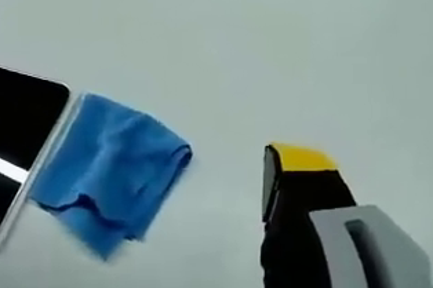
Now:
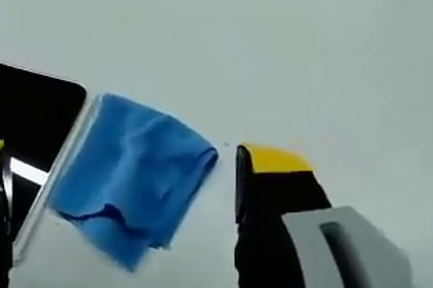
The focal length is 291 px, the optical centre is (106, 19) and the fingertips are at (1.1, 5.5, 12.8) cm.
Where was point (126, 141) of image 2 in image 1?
[103, 138]
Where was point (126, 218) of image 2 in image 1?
[101, 209]
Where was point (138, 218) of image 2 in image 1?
[113, 211]
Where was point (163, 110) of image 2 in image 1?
[141, 110]
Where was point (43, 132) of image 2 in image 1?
[28, 131]
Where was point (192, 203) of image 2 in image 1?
[166, 198]
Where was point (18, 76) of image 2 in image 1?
[8, 77]
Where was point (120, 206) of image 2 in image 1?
[95, 197]
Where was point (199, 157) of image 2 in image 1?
[172, 155]
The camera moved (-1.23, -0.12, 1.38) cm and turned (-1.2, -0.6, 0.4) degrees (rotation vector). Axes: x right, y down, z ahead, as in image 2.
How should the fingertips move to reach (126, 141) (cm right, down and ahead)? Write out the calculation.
In image 1: (103, 138)
Lens distortion: too large to triangulate
Depth ≈ 19.1 cm
Right of the camera ≈ 1.4 cm
Down from the camera ≈ 8.5 cm
Offset = (right, down, depth) - fingertips = (1.4, 8.5, 19.1) - (1.1, 5.5, 12.8) = (0.3, 3.0, 6.3) cm
Would the fingertips close on that exact spot? no
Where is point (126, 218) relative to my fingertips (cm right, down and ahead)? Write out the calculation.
In image 1: (101, 209)
Lens distortion: too large to triangulate
Depth ≈ 13.9 cm
Right of the camera ≈ 1.1 cm
Down from the camera ≈ 11.5 cm
Offset = (right, down, depth) - fingertips = (1.1, 11.5, 13.9) - (1.1, 5.5, 12.8) = (0.0, 6.0, 1.1) cm
Would the fingertips close on that exact spot? no
